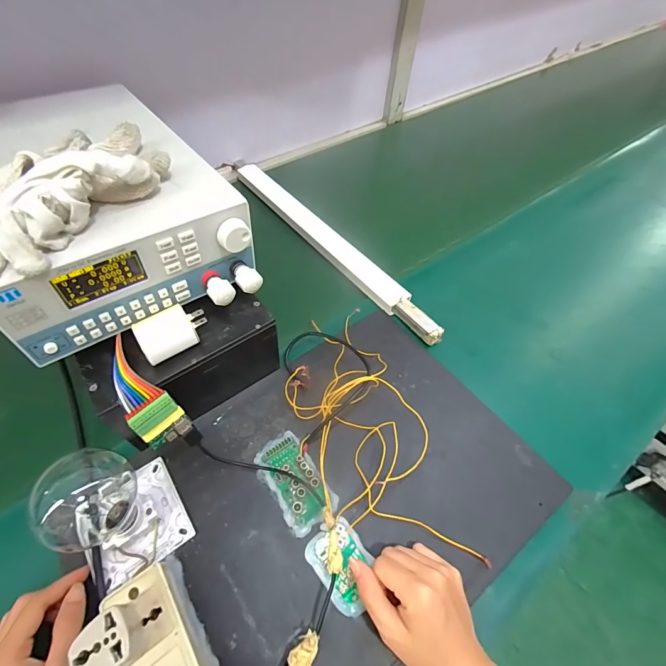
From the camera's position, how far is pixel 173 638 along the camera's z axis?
273 mm

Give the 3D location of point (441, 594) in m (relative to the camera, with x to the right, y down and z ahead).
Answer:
(0.081, 0.199, 0.285)

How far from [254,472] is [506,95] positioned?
136.3 cm

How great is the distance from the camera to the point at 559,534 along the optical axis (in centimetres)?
102.8

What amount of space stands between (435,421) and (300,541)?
195 millimetres

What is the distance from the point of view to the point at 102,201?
0.959ft

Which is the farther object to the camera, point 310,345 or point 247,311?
point 310,345

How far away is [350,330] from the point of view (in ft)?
1.588

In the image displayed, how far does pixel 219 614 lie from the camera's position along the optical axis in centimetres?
30.7

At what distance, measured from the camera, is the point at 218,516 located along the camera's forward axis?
1.146ft

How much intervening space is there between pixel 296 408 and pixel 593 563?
1075mm

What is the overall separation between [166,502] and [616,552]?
1203 millimetres

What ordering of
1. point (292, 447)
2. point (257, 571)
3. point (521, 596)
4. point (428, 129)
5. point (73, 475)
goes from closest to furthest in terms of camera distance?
point (73, 475) < point (257, 571) < point (292, 447) < point (521, 596) < point (428, 129)

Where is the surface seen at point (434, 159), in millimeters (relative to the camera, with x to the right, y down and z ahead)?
(345, -603, 1247)

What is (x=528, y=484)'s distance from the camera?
1.285 ft

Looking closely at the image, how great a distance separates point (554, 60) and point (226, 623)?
162.0cm

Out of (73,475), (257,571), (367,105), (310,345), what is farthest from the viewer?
(367,105)

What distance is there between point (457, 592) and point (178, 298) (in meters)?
0.348

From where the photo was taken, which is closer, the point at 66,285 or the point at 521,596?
the point at 66,285

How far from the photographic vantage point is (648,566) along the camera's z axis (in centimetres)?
101.3

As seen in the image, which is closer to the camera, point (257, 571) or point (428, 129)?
point (257, 571)

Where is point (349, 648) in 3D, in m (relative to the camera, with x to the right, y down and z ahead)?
(0.012, 0.260, 0.304)

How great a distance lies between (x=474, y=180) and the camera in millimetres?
1269
